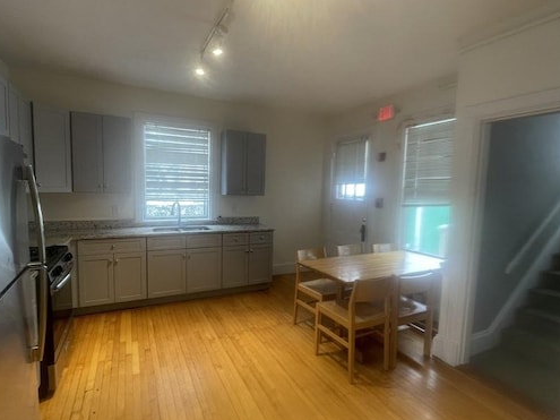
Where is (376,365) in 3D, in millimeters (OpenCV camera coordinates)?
(815, 1320, 2600)

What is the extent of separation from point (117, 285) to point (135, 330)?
0.63 m

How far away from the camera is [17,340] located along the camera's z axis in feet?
3.81

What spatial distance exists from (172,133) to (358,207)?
2.86 metres

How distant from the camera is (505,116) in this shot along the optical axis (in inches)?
90.3

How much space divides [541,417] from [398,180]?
2570 mm

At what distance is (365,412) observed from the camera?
2.04 metres

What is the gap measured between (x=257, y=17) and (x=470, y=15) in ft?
4.88

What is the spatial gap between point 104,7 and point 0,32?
3.76 ft

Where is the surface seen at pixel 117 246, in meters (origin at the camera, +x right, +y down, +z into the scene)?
(-1.83, 0.41, 3.42)

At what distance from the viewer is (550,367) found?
2724mm

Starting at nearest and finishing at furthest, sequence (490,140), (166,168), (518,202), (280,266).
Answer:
(490,140), (518,202), (166,168), (280,266)

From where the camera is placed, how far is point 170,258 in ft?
12.2

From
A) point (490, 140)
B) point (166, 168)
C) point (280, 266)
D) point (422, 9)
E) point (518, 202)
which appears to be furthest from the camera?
point (280, 266)

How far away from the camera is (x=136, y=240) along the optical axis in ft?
11.6

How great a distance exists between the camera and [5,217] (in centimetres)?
108

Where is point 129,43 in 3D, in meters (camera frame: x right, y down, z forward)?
(-1.32, -1.46, 2.71)

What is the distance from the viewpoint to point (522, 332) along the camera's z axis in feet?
10.1

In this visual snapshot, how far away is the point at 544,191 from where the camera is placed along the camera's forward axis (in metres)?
3.29

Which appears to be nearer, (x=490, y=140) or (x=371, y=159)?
(x=490, y=140)

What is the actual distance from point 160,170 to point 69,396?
2.76 metres

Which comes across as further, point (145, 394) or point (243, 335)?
point (243, 335)

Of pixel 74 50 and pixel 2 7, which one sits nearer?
pixel 2 7
